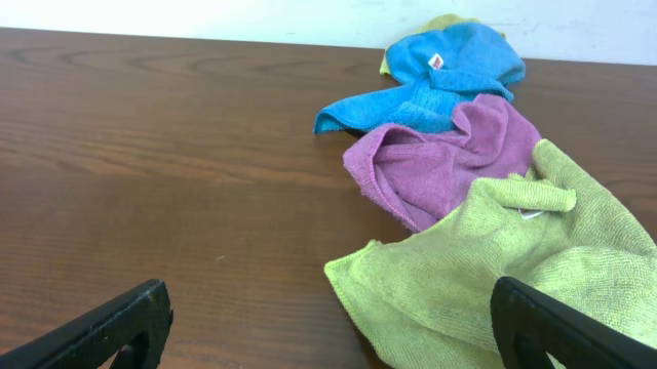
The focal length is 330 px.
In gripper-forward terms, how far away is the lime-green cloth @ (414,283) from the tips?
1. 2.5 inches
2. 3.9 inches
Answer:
2
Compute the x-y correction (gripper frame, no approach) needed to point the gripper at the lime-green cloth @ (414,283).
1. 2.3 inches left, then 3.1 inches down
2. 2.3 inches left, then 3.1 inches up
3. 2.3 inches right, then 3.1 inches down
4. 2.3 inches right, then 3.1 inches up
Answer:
3
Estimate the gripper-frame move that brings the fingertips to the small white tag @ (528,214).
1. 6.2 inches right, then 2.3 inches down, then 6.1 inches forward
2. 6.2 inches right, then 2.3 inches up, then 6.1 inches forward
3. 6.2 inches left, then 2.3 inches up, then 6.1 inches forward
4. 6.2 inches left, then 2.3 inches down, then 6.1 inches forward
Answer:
1
